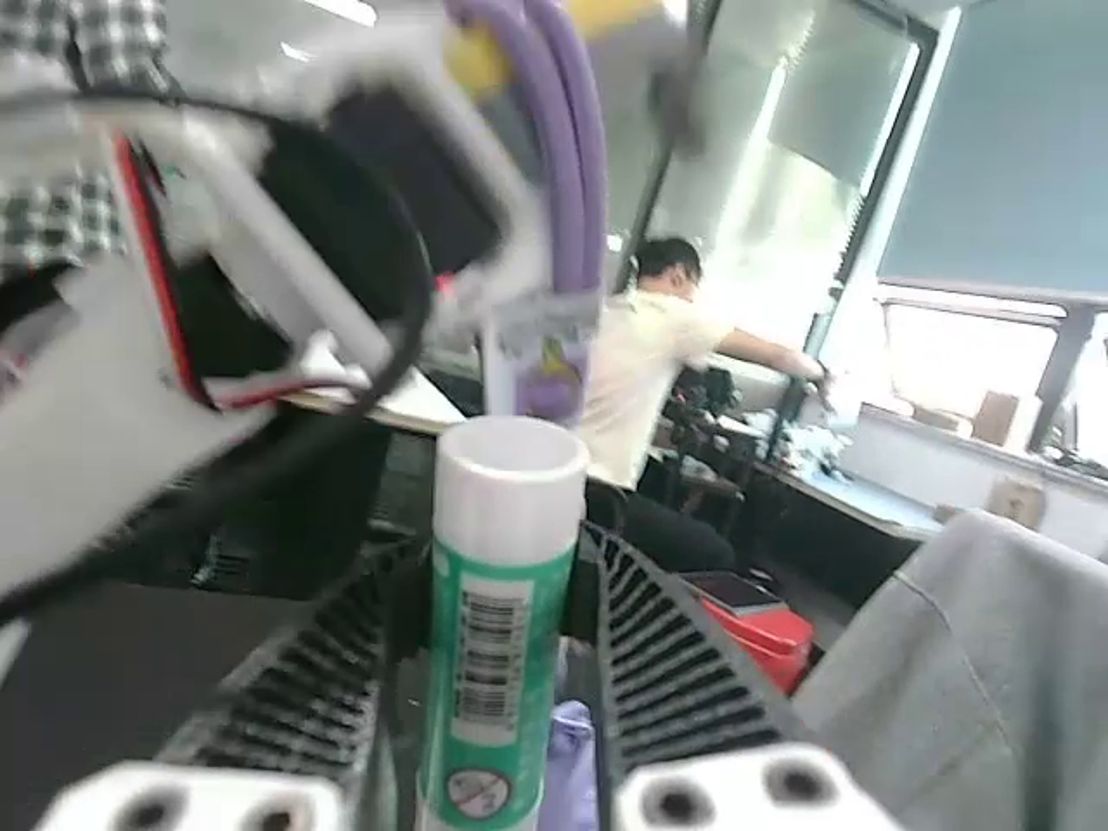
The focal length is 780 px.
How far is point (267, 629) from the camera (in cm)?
58.4
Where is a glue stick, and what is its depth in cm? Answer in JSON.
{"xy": [502, 606], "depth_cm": 11.0}
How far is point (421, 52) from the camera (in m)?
0.12
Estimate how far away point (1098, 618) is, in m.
0.54
